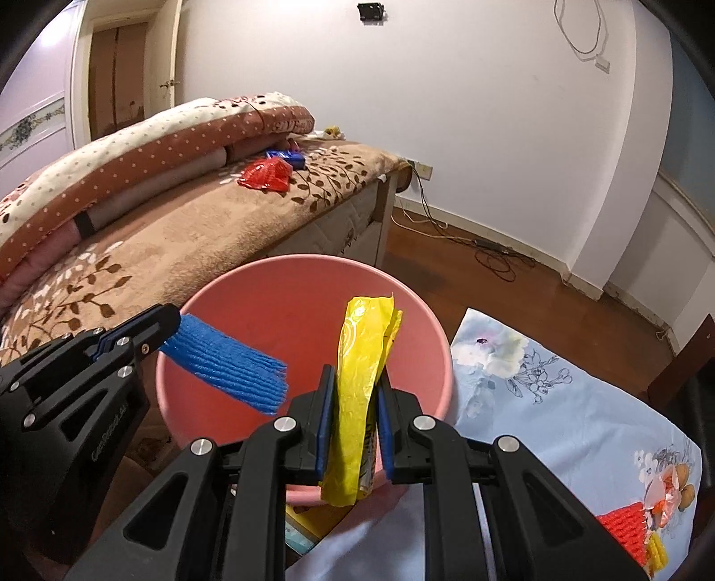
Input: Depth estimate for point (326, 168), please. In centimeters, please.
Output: 55.1
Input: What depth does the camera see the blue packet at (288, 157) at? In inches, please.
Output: 19.3
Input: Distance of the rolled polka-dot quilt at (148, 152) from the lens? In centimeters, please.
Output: 30.8
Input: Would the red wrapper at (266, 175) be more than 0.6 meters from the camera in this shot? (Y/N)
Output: N
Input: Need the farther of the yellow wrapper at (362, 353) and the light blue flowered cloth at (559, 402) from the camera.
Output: light blue flowered cloth
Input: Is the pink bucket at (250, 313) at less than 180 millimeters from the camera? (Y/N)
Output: N
